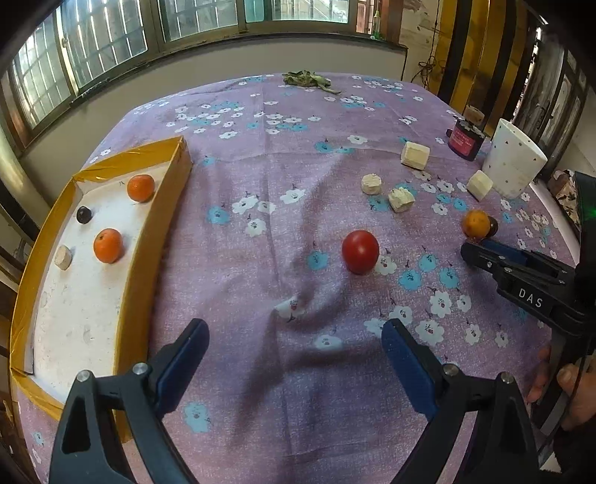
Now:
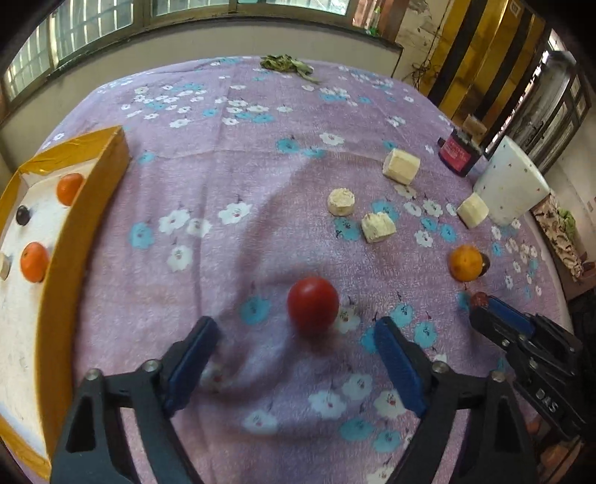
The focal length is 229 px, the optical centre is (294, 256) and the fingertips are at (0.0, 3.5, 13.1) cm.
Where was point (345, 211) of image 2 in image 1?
[375, 190]
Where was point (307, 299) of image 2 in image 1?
[357, 244]
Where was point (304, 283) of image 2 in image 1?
[353, 234]
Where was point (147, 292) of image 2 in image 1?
[230, 253]
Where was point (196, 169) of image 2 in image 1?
[254, 168]
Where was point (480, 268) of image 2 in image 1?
[488, 226]
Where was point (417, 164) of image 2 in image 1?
[427, 152]
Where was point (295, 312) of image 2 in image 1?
[348, 257]
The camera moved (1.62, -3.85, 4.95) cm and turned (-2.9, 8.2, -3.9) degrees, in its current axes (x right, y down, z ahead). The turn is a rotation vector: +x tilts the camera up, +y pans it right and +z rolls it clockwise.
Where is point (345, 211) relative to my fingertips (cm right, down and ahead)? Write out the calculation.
In image 1: (375, 190)
Lens distortion: too large to triangulate
Estimated depth ≈ 17.3 cm
Right of the camera ≈ 4.0 cm
Down from the camera ≈ -3.5 cm
From the fingertips = (right, down, depth) - fingertips = (4.0, -3.5, 17.3) - (0.0, 3.5, 13.1) = (4.0, -7.0, 4.2) cm
Between the fingers? no
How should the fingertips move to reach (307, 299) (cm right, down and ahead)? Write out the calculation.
In image 1: (357, 244)
Lens distortion: small
Without the rotation = (357, 244) rotated by (2.9, -8.2, 3.9) degrees = (324, 236)
Shift in y = 236 - 299 = -63 px
Pixels from centre = 236 - 256 = -20 px
Depth = (focal length * move down - pixels from centre * move ahead) / shift = (229 * (-3.85) - (-20) * 4.95) / (-63) = (-881.65 - (-99)) / (-63) = -782.65 / (-63) = 12.4 cm
Right of the camera = (x - centre x) * depth / focal length = (307 - 294) * 12.4 / 229 = 0.7 cm
Down from the camera = (y - centre y) * depth / focal length = (299 - 256) * 12.4 / 229 = 2.3 cm
From the fingertips = (right, down, depth) - fingertips = (0.7, 2.3, 12.4) - (0.0, 3.5, 13.1) = (0.7, -1.2, -0.7) cm
Between the fingers? maybe
